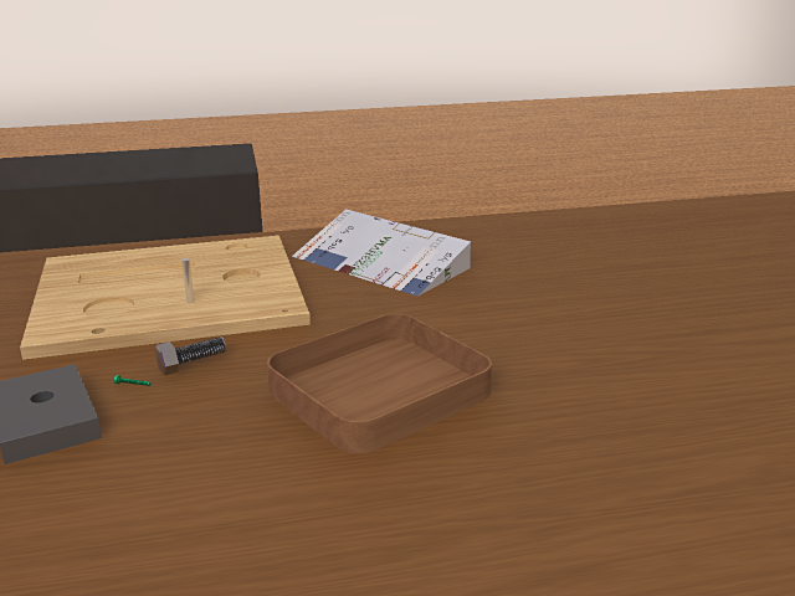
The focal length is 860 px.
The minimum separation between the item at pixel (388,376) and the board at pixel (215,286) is 2 in.
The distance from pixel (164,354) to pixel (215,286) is 5 in.
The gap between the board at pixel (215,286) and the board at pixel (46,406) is 2 in.
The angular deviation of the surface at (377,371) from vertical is 90°.
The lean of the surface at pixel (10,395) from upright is 90°.
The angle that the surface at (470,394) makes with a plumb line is 0°.
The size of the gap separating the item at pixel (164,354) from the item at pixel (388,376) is 2 in.
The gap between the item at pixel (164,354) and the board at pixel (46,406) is 2 in.
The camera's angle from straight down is 66°.
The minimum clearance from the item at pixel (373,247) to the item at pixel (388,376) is 3 in.
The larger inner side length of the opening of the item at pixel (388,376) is 5 in.
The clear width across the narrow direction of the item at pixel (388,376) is 4 in.
